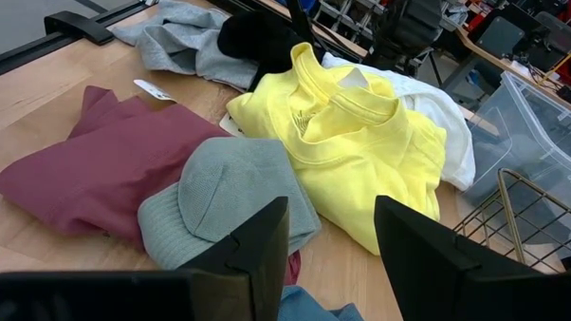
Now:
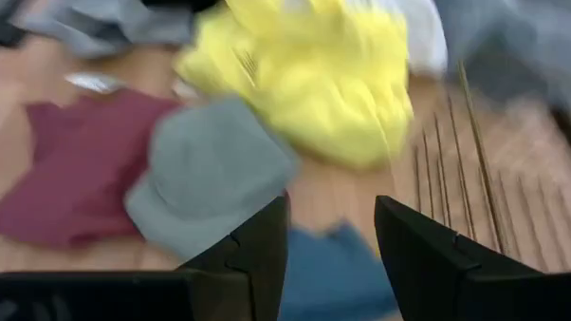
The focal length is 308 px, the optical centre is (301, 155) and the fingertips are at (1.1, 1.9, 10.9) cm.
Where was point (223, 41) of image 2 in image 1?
[282, 93]
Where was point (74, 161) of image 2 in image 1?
[109, 148]
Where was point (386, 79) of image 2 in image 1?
[421, 176]
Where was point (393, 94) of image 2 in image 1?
[425, 191]
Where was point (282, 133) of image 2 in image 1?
[309, 195]
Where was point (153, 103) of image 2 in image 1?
[202, 124]
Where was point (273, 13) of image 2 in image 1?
[333, 87]
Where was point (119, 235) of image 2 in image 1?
[119, 236]
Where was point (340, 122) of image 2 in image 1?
[370, 201]
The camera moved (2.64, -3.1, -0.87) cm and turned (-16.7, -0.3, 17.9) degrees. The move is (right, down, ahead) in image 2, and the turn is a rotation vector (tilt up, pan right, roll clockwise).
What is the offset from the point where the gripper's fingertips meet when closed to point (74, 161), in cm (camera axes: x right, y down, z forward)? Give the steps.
Match in image 1: (109, 148)
Lens distortion: small
Without the rotation = (109, 148) rotated by (16.7, 0.3, -17.9) degrees = (100, 119)
Disparity in y = 119 - 161 = -42 px
Pixels from centre = 119 - 155 = -36 px
Depth = (focal length * move down - pixels from centre * move ahead) / disparity = (308 * (-3.1) - (-36) * (-0.87)) / (-42) = (-954.8 - 31.32) / (-42) = -986.12 / (-42) = 23.5 cm
Right of the camera ≈ -17.5 cm
Down from the camera ≈ 0.5 cm
From the fingertips = (right, down, depth) - fingertips = (-17.5, 0.5, 23.5) - (1.1, 1.9, 10.9) = (-18.6, -1.4, 12.6) cm
Between the fingers? no
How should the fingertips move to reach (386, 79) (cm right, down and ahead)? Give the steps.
Match in image 1: (421, 176)
Lens distortion: small
Without the rotation = (421, 176) rotated by (16.7, 0.3, -17.9) degrees = (414, 46)
Disparity in y = 46 - 79 = -33 px
Pixels from centre = 46 - 155 = -109 px
Depth = (focal length * move down - pixels from centre * move ahead) / disparity = (308 * (-3.1) - (-109) * (-0.87)) / (-33) = (-954.8 - 94.83) / (-33) = -1049.63 / (-33) = 31.8 cm
Right of the camera = (x - centre x) * depth / focal length = (386 - 301) * 31.8 / 308 = 8.8 cm
Down from the camera = (y - centre y) * depth / focal length = (79 - 155) * 31.8 / 308 = -7.8 cm
From the fingertips = (right, down, depth) - fingertips = (8.8, -7.8, 31.8) - (1.1, 1.9, 10.9) = (7.7, -9.7, 20.9) cm
Between the fingers? no
